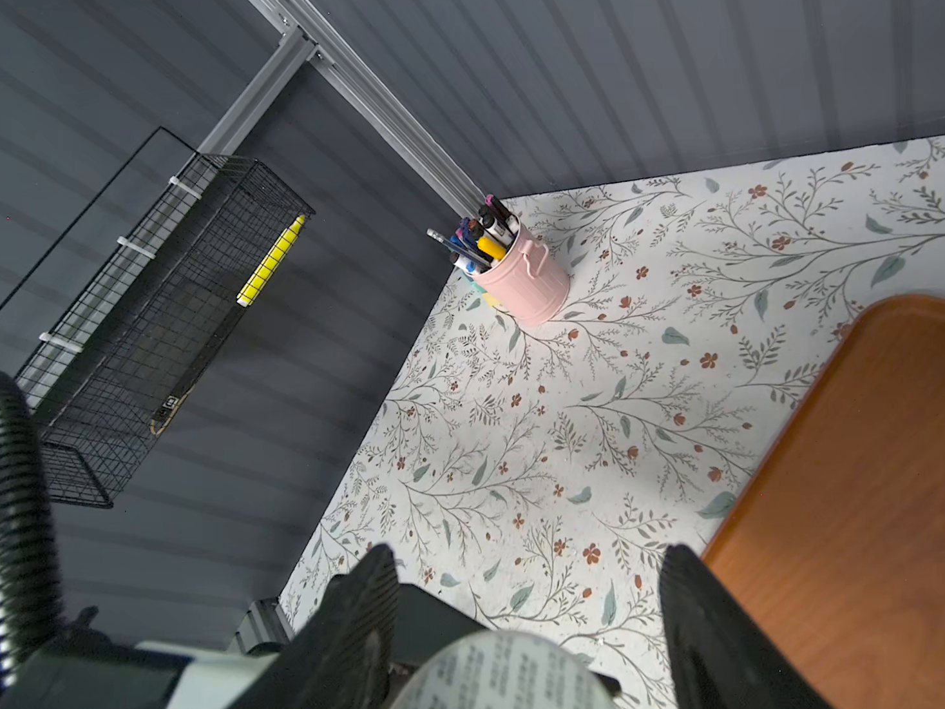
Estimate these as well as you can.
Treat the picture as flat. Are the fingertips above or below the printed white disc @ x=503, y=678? above
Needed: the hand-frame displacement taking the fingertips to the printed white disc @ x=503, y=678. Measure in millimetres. 7 millimeters left, 13 millimeters down, 13 millimeters back
